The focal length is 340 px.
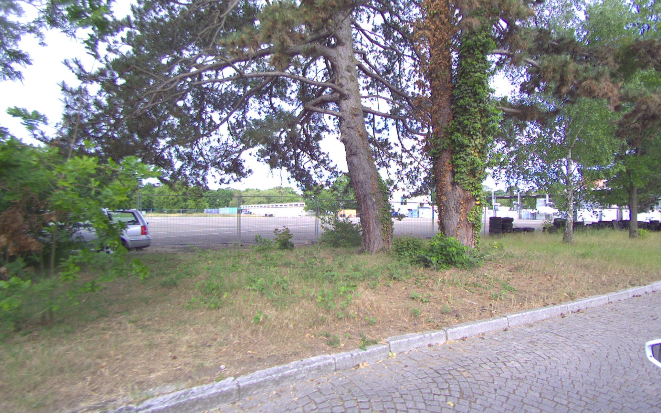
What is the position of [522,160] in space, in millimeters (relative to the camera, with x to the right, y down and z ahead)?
(8469, -2088, 15148)

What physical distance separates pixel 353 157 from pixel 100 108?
5.69 meters

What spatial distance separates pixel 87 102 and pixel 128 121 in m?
0.83

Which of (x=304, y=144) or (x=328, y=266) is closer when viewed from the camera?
(x=328, y=266)

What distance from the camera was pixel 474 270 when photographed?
22.3 feet

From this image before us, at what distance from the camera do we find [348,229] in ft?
45.5

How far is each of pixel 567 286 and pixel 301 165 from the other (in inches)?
486

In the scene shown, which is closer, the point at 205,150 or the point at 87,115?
the point at 87,115

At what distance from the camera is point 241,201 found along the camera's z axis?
1375 cm

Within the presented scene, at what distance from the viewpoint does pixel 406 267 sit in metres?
6.68

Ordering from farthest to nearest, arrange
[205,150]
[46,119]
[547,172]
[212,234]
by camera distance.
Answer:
1. [212,234]
2. [547,172]
3. [205,150]
4. [46,119]

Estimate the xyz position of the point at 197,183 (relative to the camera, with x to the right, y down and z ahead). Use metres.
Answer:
(-5.07, -0.92, 12.66)

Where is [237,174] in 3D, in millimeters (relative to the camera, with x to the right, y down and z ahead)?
(-3802, -1331, 13505)

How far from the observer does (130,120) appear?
719cm

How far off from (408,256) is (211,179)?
9453mm

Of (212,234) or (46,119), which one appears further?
(212,234)

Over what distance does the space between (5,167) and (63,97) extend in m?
4.06

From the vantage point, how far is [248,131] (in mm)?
9618

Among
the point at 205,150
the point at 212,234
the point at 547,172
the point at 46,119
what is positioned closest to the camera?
the point at 46,119

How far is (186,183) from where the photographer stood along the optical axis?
1248 centimetres

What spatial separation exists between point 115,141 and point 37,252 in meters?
3.72

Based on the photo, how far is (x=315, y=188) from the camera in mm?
17749

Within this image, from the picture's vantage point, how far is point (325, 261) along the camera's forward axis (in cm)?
804
